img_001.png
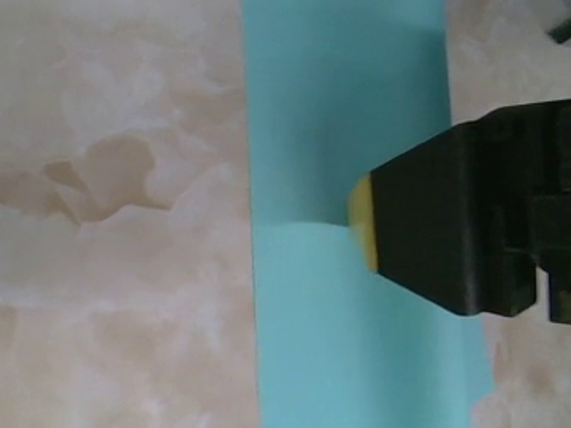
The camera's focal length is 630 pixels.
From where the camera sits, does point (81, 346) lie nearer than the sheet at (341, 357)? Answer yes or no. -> yes
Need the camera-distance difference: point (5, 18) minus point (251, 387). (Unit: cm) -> -4.4 centimeters
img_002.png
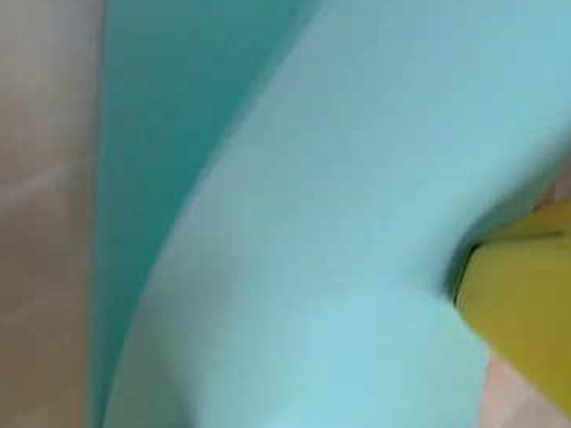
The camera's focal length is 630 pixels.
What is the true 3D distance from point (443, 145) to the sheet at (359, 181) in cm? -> 2.0 centimeters
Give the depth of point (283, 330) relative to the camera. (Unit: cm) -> 9.8 centimeters
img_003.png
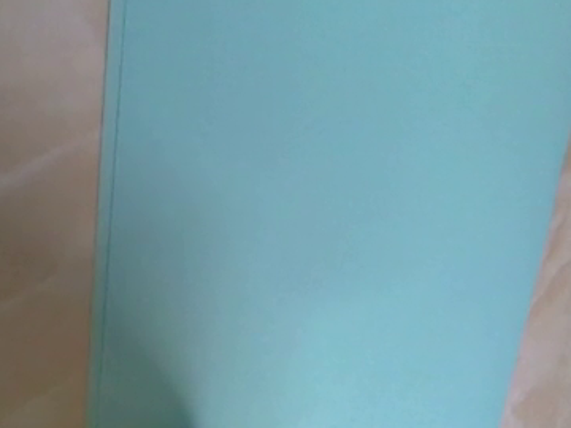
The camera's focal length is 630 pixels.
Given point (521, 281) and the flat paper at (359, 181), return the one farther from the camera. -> point (521, 281)
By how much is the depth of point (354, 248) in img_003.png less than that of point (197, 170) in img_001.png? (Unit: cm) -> 11.9 centimeters
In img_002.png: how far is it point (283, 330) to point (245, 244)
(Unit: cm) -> 1.8 centimeters
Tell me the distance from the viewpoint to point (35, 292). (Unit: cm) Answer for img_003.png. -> 7.0 centimeters
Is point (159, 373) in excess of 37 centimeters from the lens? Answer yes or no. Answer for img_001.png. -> no
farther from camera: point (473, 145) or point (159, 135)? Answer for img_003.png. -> point (473, 145)
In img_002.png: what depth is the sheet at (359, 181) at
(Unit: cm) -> 10.0 centimeters
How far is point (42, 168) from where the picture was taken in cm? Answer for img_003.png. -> 6.7 centimeters
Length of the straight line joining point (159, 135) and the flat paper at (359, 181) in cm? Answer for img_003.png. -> 3.7 centimeters
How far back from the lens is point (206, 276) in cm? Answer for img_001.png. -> 22.1 centimeters
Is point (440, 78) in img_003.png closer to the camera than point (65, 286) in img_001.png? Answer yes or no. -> yes
